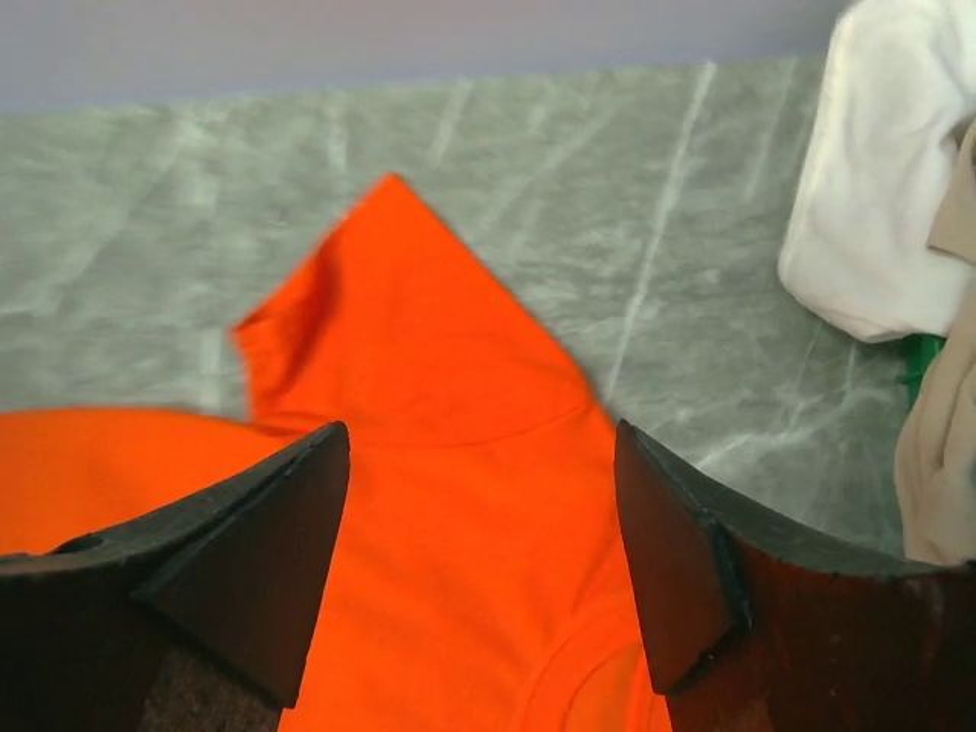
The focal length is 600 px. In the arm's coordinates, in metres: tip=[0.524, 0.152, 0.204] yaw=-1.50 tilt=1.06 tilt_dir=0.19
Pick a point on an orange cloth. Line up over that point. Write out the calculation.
Orange cloth: pixel (479, 601)
Spot straight below the gripper: (564, 452)
Offset right in the picture ≈ -0.049 m
Offset up in the picture ≈ -0.081 m
Picture right, in the arm's axes = (cos(yaw), sin(yaw)) = (cos(-1.50), sin(-1.50)) = (0.071, -0.997)
Picture up, in the arm's axes = (-sin(yaw), cos(yaw)) = (0.997, 0.071)
Move = offset right * picture right + offset up * picture up = -0.049 * (0.071, -0.997) + (-0.081) * (0.997, 0.071) = (-0.084, 0.043) m
Goal = tip + move = (0.524, 0.152) + (-0.084, 0.043) = (0.440, 0.195) m
Distance to move = sqrt((-0.084)^2 + 0.043^2) = 0.094 m
Lined up to begin with (within 0.02 m)? 0.094 >= 0.02, so no
